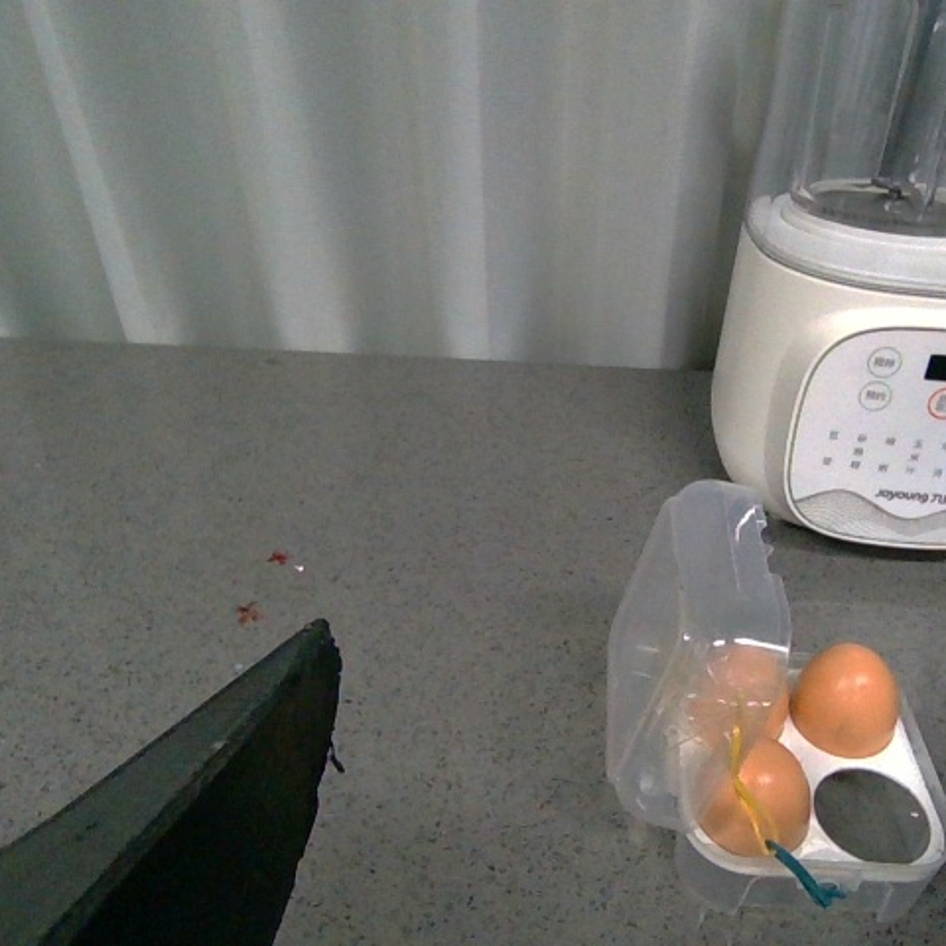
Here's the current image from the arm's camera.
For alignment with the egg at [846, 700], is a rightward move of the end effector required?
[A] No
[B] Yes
B
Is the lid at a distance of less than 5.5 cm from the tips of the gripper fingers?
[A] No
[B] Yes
A
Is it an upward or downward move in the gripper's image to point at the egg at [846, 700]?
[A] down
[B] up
A
